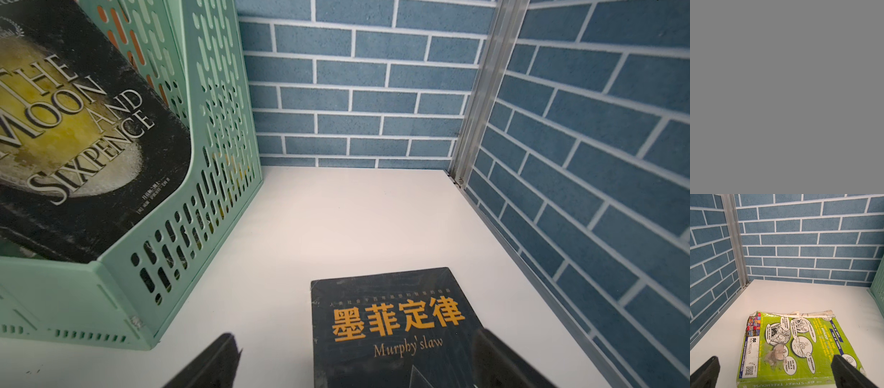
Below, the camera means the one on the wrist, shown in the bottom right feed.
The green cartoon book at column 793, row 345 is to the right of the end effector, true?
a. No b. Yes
b
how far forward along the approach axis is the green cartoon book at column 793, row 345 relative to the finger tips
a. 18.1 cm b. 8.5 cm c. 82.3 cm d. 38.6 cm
b
